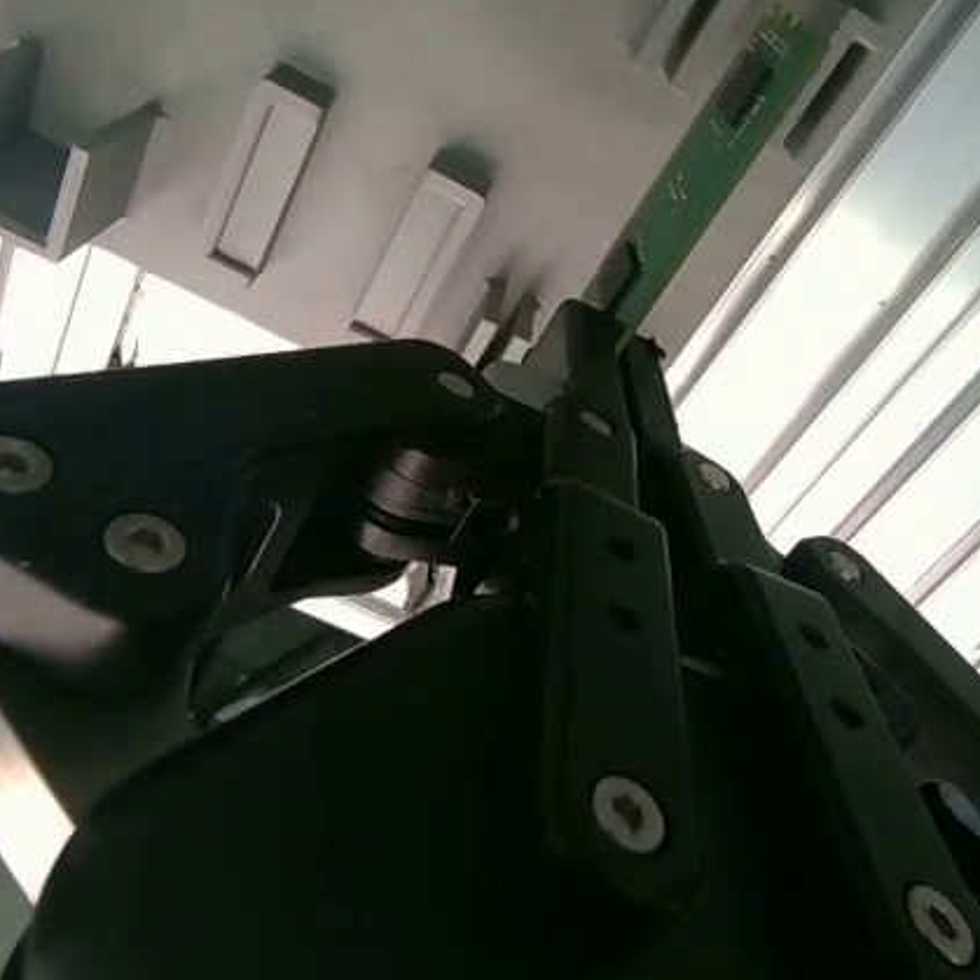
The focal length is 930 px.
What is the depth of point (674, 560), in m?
0.119
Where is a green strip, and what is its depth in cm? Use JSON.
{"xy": [777, 61], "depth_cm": 15.5}
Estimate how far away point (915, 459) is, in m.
0.302
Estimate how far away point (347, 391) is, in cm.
10.6
